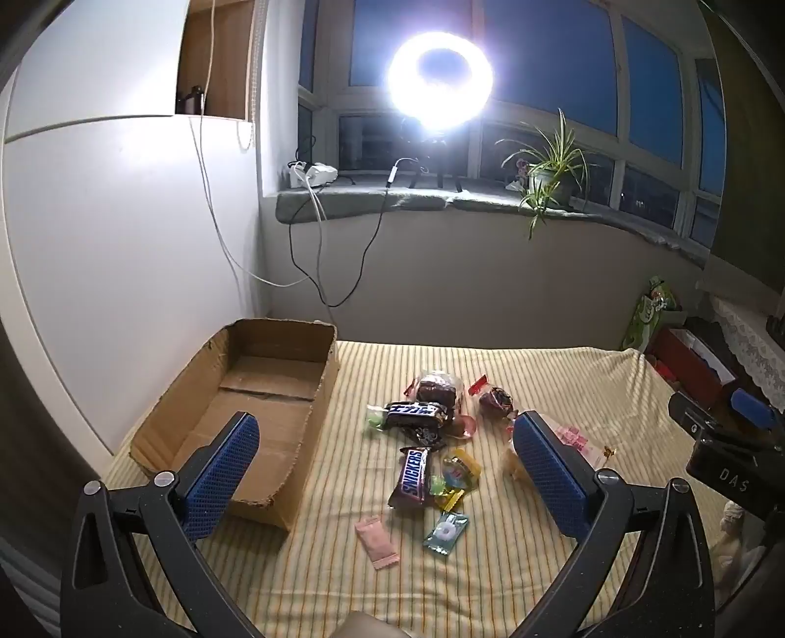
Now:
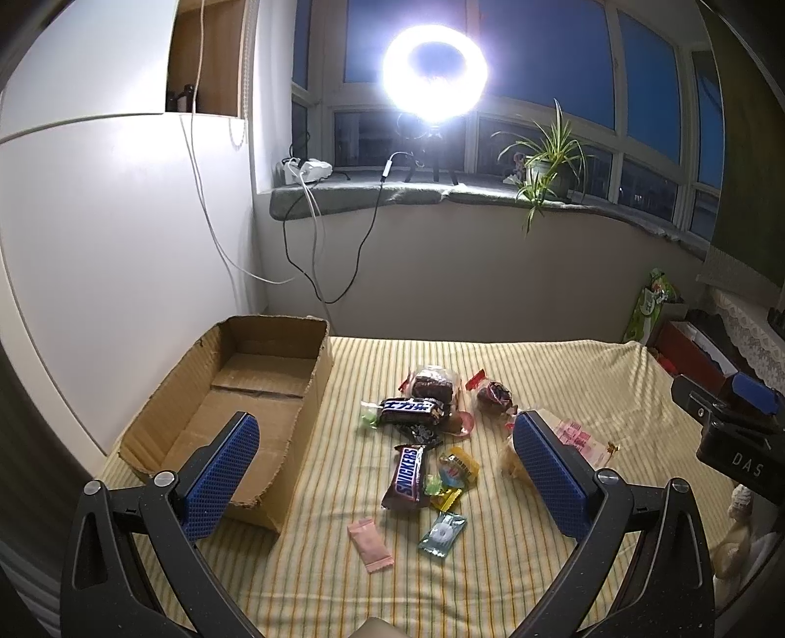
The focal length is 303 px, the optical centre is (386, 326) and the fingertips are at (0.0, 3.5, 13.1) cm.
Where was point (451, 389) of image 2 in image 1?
[454, 394]
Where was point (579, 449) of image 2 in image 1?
[578, 450]
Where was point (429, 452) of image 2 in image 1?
[433, 454]
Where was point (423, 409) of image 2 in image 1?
[427, 413]
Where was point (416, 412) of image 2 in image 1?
[421, 415]
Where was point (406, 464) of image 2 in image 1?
[411, 465]
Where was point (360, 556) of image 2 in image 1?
[367, 554]
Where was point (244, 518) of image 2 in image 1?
[253, 518]
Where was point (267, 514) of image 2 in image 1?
[279, 513]
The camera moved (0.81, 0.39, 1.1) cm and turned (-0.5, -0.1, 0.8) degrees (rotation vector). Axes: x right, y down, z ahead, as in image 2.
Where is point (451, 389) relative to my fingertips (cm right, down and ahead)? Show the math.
Same point in image 1: (454, 394)
Lens distortion: small
With the camera's turn undone = (454, 394) rotated by (0.5, 0.1, -0.8) degrees = (455, 390)
Shift in x = 455 − 451 = 4 px, too small to triangulate
Depth ≈ 33.0 cm
Right of the camera ≈ 7.3 cm
Down from the camera ≈ 7.0 cm
From the fingertips = (right, down, depth) − fingertips = (7.3, 7.0, 33.0) − (0.0, 3.5, 13.1) = (7.3, 3.5, 19.9) cm
Between the fingers? no
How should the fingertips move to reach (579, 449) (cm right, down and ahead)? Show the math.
Same point in image 1: (578, 450)
Lens distortion: too large to triangulate
Depth ≈ 23.9 cm
Right of the camera ≈ 19.2 cm
Down from the camera ≈ 12.2 cm
From the fingertips = (right, down, depth) − fingertips = (19.2, 12.2, 23.9) − (0.0, 3.5, 13.1) = (19.2, 8.7, 10.8) cm
Between the fingers? no
